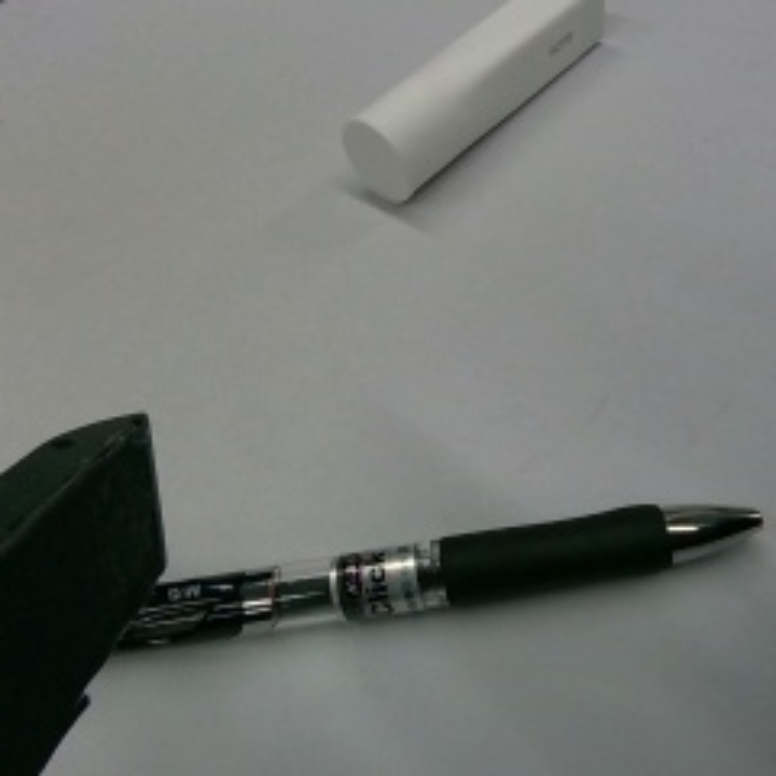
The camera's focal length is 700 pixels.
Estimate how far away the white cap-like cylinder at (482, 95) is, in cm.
18.7
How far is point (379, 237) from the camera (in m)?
0.18
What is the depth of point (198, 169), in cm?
21.7
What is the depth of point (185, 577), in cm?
13.9
